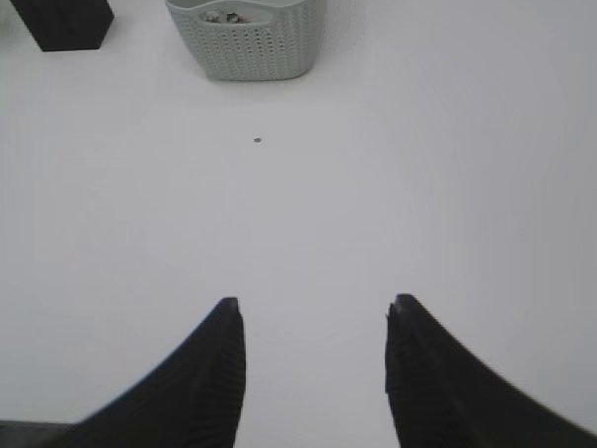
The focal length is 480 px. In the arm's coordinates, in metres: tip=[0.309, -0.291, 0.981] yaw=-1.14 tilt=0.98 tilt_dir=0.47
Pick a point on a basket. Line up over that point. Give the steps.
Basket: pixel (272, 44)
Going straight down, the gripper lands at: (329, 427)
Gap right in the image ≈ -0.042 m
Gap up in the image ≈ 0.337 m
Image right, in the arm's axes = (cos(yaw), sin(yaw)) = (cos(-1.14), sin(-1.14)) = (0.418, -0.909)
Image up, in the arm's axes = (-sin(yaw), cos(yaw)) = (0.909, 0.418)
Move = gap right × image right + gap up × image up = -0.042 × (0.418, -0.909) + 0.337 × (0.909, 0.418) = (0.289, 0.179) m
New position = tip + move = (0.309, -0.291) + (0.289, 0.179) = (0.598, -0.112) m
Length of the move = √(0.289² + 0.179²) = 0.340 m
Lined up before moving (within 0.02 m)? 0.340 ≥ 0.02, so no
